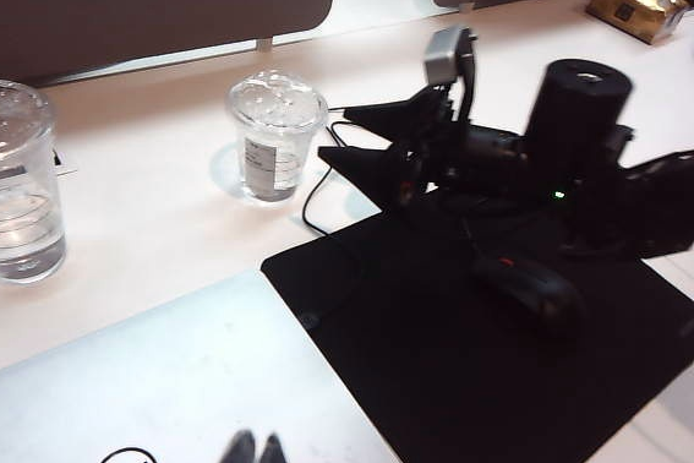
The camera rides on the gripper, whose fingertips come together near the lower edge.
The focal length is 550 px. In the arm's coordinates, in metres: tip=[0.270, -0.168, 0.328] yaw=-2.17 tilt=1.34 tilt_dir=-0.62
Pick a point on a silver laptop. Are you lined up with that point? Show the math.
Silver laptop: pixel (56, 428)
Going straight down, the gripper lands: below the picture
Offset right in the picture: about -0.136 m
Offset up in the picture: about 0.141 m
Picture right, in the arm's axes = (cos(yaw), sin(yaw)) = (cos(-2.17), sin(-2.17)) = (-0.564, -0.826)
Picture up, in the arm's axes = (-sin(yaw), cos(yaw)) = (0.826, -0.564)
Move = offset right * picture right + offset up * picture up = -0.136 * (-0.564, -0.826) + 0.141 * (0.826, -0.564) = (0.193, 0.033) m
New position = tip + move = (0.270, -0.168) + (0.193, 0.033) = (0.463, -0.135) m
Length of the move = sqrt(0.193^2 + 0.033^2) = 0.196 m
Lined up (within 0.02 m)? 0.196 >= 0.02, so no
